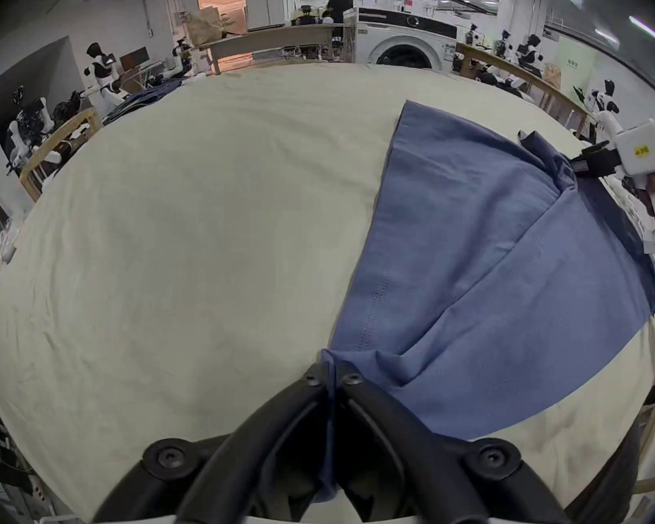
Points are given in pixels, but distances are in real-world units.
Measured point to point, pixel x=414, y=265 and pixel x=143, y=139 are 18.9 inches apart.
The camera is separated from pixel x=266, y=93 by 14.3 inches.
Seen from the camera, pixel x=263, y=188 lies further off than pixel x=239, y=240 by about 1.2 inches.
From the viewpoint of this photo, pixel x=529, y=253 is 6.8 inches away.
From where the picture was taken, pixel x=414, y=265 is about 6.7 inches away.
